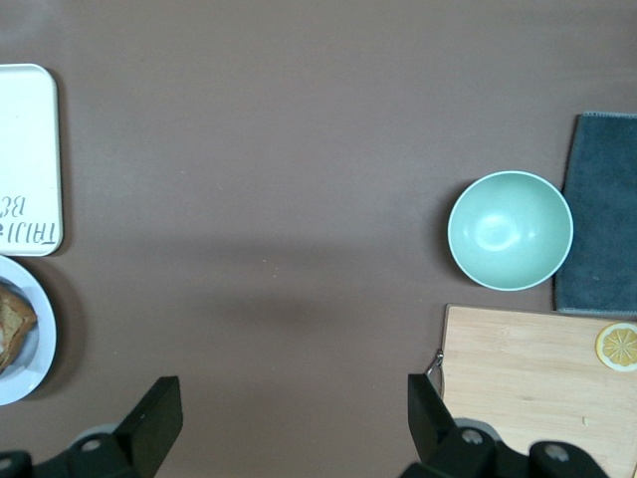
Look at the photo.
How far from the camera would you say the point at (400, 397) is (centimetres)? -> 50.3 cm from the camera.
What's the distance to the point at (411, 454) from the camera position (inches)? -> Around 19.9 in.
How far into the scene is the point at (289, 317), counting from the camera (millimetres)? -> It's about 514 mm away.
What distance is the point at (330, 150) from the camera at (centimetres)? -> 49.4 cm.
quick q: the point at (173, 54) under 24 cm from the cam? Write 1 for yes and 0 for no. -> 0
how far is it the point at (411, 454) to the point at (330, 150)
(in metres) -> It comes to 0.412 m.
